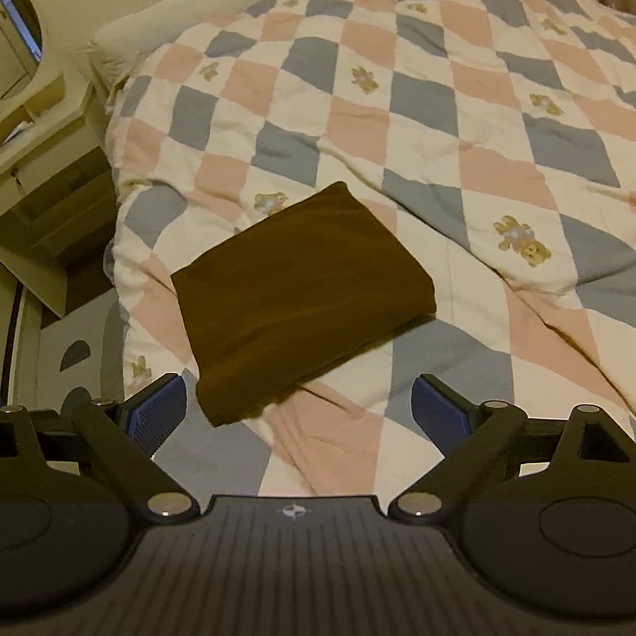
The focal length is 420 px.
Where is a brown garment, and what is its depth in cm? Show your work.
Location: (319, 281)
Opposite edges: (194, 354), (396, 238)
Span in pixels = sqrt((396 - 194)^2 + (354 - 238)^2) = 233 px
Real span ≈ 26.4 cm
Distance = focal length * real span / span in pixels = 420 * 26.4 / 233 = 47.6 cm
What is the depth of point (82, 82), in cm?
123.1
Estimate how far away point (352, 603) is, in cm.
3.9
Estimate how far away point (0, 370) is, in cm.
129.4
